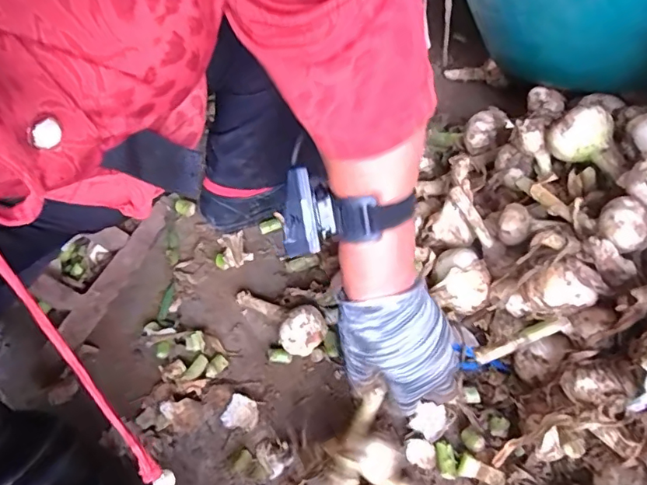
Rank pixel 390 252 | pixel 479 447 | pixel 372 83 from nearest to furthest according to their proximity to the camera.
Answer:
pixel 372 83 < pixel 390 252 < pixel 479 447

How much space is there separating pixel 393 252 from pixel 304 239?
71 millimetres

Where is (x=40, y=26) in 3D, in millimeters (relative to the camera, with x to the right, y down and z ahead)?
(-90, -69, 161)

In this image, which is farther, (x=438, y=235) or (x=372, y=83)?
(x=438, y=235)

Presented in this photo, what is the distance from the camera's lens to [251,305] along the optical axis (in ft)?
1.91

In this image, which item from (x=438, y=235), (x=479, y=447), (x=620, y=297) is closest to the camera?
(x=620, y=297)

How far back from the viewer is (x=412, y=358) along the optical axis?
0.41m

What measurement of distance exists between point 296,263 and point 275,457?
23.0 centimetres

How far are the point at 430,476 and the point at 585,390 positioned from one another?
0.16m

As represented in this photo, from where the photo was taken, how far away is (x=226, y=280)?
24.66 inches

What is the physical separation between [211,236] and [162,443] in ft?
0.90

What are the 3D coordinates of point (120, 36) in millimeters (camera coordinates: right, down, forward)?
(-76, -76, 187)

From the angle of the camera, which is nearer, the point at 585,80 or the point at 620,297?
the point at 620,297

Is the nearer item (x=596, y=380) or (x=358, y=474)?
(x=596, y=380)

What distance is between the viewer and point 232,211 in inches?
25.05

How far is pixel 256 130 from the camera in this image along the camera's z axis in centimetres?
55.7

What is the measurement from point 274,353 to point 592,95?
47.3 cm

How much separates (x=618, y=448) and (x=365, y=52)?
33.6 centimetres

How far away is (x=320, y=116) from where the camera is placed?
334mm

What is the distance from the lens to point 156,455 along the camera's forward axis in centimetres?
47.7

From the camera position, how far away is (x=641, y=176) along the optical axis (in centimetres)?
42.2

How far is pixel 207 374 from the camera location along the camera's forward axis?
1.740 feet

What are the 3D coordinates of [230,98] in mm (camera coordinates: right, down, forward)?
(-97, -150, 523)
